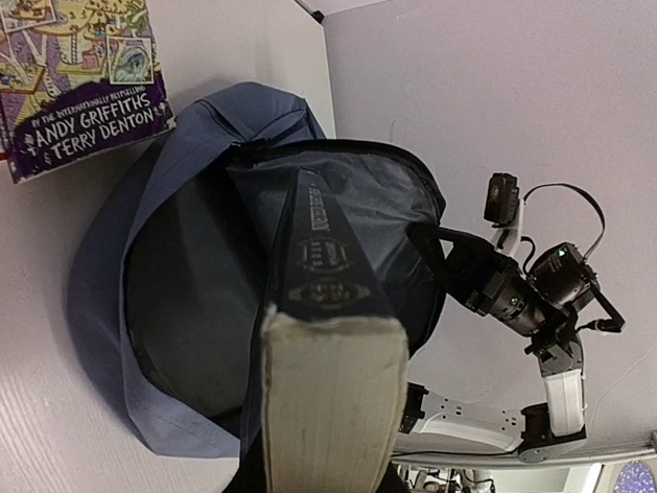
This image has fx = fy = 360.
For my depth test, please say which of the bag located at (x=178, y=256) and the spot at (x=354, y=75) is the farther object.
The spot at (x=354, y=75)

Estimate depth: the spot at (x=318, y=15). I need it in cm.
68.3 cm

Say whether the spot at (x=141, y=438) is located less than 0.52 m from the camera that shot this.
Yes

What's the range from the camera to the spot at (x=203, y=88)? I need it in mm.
341 mm

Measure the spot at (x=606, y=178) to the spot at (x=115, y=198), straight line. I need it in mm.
763 mm

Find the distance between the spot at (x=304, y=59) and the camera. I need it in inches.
22.7 in

